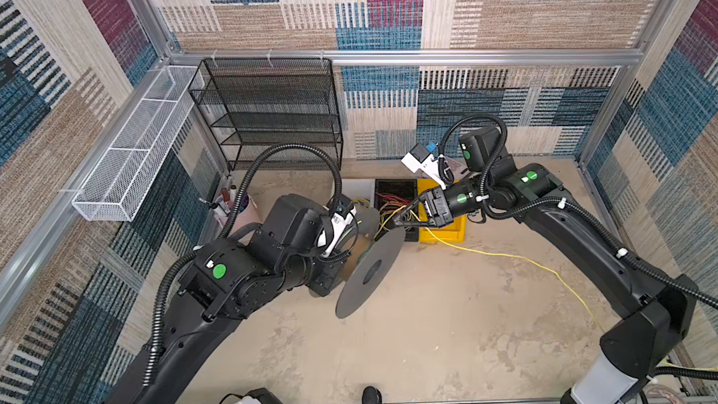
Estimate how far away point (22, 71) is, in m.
0.581
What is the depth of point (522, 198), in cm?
54.0
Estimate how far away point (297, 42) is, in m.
0.954
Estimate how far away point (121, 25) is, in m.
0.809
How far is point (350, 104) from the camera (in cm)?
111.5
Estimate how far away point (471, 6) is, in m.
0.898
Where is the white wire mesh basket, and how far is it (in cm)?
(119, 184), 71.8 cm
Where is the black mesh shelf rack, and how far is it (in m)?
(246, 101), 1.085 m
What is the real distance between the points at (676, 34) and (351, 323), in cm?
102.3
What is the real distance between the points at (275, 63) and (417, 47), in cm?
36.7
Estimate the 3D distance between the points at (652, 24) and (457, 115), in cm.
52.7
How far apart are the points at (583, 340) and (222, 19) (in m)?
1.140
